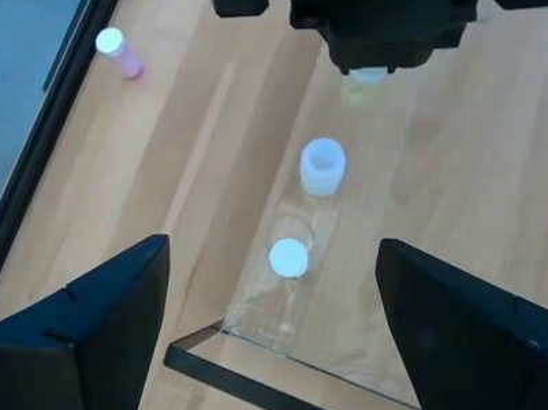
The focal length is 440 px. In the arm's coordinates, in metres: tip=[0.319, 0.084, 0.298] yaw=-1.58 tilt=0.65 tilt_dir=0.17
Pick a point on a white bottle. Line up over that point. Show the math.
White bottle: at (321, 166)
Going straight down, the gripper lands at: (294, 297)
Offset right in the image: about 0.024 m
Offset up in the image: about 0.089 m
Image right, in the arm's axes = (cos(yaw), sin(yaw)) = (cos(-1.58), sin(-1.58)) = (-0.009, -1.000)
Image up, in the arm's axes = (-sin(yaw), cos(yaw)) = (1.000, -0.009)
Move = offset right * image right + offset up * image up = 0.024 * (-0.009, -1.000) + 0.089 * (1.000, -0.009) = (0.089, -0.025) m
New position = tip + move = (0.319, 0.084) + (0.089, -0.025) = (0.408, 0.059) m
Length of the move = sqrt(0.089^2 + (-0.025)^2) = 0.092 m
Already lined up (within 0.02 m)? 0.092 >= 0.02, so no
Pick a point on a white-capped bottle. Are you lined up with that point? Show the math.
White-capped bottle: at (289, 260)
Going straight down, the gripper lands at: (294, 297)
Offset right in the image: about -0.002 m
Offset up in the image: about 0.023 m
Image right, in the arm's axes = (cos(yaw), sin(yaw)) = (cos(-1.58), sin(-1.58)) = (-0.009, -1.000)
Image up, in the arm's axes = (-sin(yaw), cos(yaw)) = (1.000, -0.009)
Move = offset right * image right + offset up * image up = -0.002 * (-0.009, -1.000) + 0.023 * (1.000, -0.009) = (0.023, 0.002) m
New position = tip + move = (0.319, 0.084) + (0.023, 0.002) = (0.342, 0.086) m
Length of the move = sqrt(0.023^2 + 0.002^2) = 0.023 m
Lined up (within 0.02 m)? 0.023 >= 0.02, so no
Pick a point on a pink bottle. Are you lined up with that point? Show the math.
Pink bottle: at (119, 53)
Going straight down, the gripper lands at: (294, 297)
Offset right in the image: about -0.160 m
Offset up in the image: about 0.231 m
Image right, in the arm's axes = (cos(yaw), sin(yaw)) = (cos(-1.58), sin(-1.58)) = (-0.009, -1.000)
Image up, in the arm's axes = (-sin(yaw), cos(yaw)) = (1.000, -0.009)
Move = offset right * image right + offset up * image up = -0.160 * (-0.009, -1.000) + 0.231 * (1.000, -0.009) = (0.232, 0.158) m
New position = tip + move = (0.319, 0.084) + (0.232, 0.158) = (0.551, 0.242) m
Length of the move = sqrt(0.232^2 + 0.158^2) = 0.281 m
Lined up (within 0.02 m)? 0.281 >= 0.02, so no
